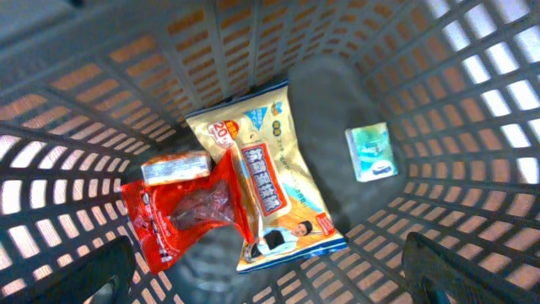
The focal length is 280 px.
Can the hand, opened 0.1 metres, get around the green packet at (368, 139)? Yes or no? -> Yes
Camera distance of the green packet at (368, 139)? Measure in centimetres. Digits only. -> 37.2
